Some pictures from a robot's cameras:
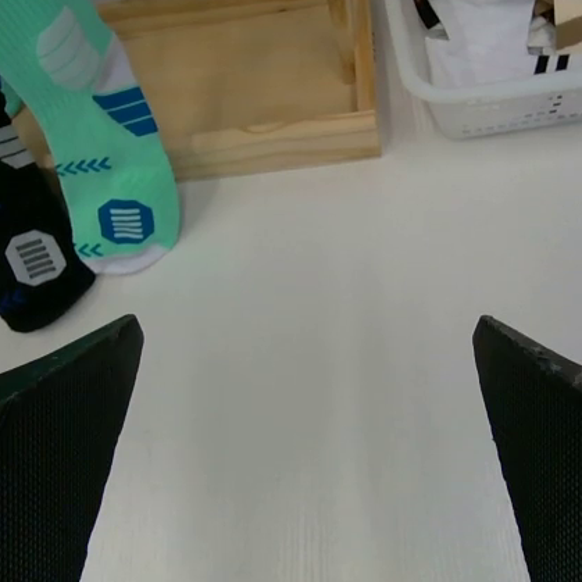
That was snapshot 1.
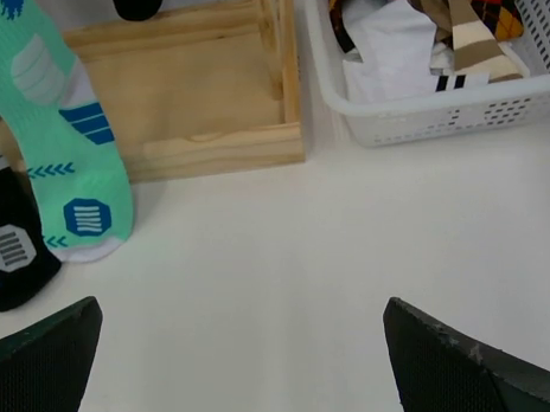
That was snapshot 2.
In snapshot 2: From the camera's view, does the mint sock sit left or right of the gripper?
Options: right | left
left
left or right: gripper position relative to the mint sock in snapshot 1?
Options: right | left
right
